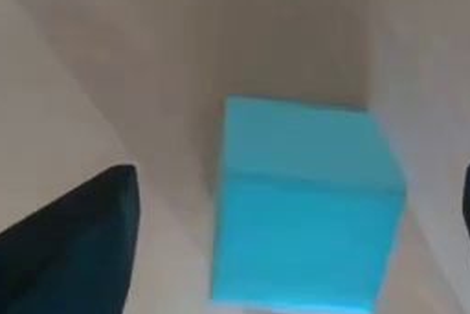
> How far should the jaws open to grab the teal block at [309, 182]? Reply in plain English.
A grasp on the teal block at [309, 182] requires a jaw opening of about 0.03 metres.
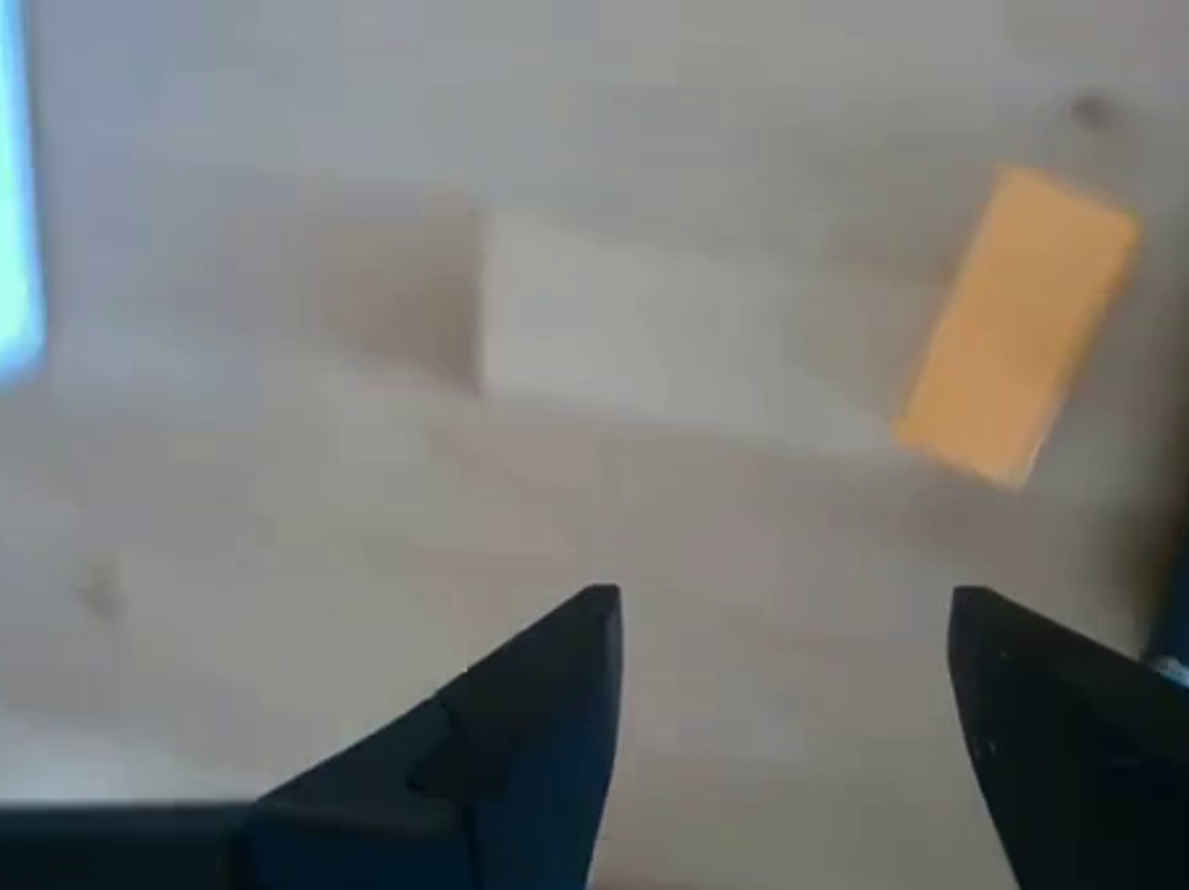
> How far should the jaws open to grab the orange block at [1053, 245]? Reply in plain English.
A grasp on the orange block at [1053, 245] requires a jaw opening of about 0.03 metres.
